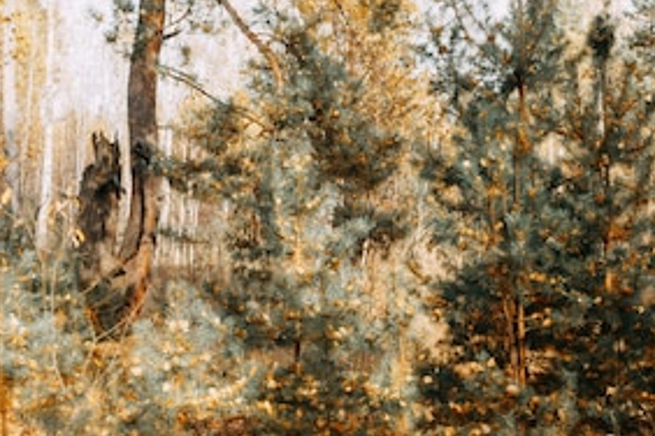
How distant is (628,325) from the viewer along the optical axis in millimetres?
5684

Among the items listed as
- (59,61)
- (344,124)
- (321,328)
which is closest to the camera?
(321,328)

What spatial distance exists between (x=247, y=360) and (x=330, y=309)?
70 centimetres

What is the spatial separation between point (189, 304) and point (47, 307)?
3.22 feet

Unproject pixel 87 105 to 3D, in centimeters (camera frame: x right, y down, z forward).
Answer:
(-819, -393, 2550)

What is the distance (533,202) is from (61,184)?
2535cm

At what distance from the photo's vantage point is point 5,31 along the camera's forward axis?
16760mm

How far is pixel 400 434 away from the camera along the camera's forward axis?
230 inches

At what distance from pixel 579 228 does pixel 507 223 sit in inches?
23.6

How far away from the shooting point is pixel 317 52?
268 inches

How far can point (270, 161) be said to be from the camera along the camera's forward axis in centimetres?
559

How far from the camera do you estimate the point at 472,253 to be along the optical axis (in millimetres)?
5937

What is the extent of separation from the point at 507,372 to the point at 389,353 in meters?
1.14

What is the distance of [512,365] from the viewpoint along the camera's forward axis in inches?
240

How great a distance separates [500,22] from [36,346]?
427cm

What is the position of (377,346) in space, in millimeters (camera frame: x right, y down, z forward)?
(392, 959, 5658)

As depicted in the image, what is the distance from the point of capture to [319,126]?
6.66 metres

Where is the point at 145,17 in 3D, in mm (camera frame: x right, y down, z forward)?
(-1800, -2007, 7246)

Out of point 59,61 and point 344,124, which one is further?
point 59,61

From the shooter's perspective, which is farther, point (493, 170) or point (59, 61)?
point (59, 61)

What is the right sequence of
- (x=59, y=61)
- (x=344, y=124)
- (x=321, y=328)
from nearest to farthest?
(x=321, y=328), (x=344, y=124), (x=59, y=61)

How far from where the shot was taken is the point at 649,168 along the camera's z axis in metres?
5.75
